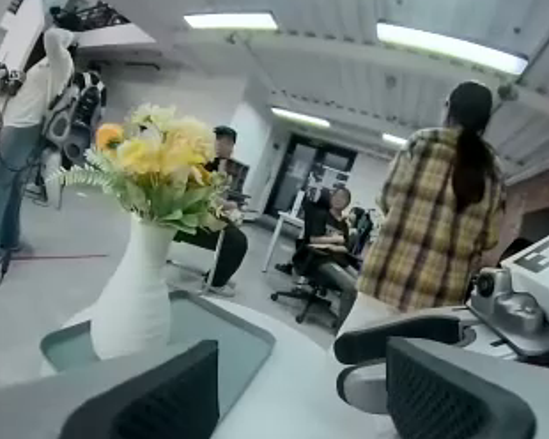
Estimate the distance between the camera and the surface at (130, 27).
Approximately 4.21 m.

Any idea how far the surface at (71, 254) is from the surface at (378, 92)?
Approximately 4.09 m.

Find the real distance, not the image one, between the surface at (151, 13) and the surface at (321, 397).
Approximately 4.92 m.

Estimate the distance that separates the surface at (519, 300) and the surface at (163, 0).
Approximately 4.44 m.

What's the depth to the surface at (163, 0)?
Approximately 2.91 m.

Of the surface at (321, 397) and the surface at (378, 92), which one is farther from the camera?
The surface at (378, 92).

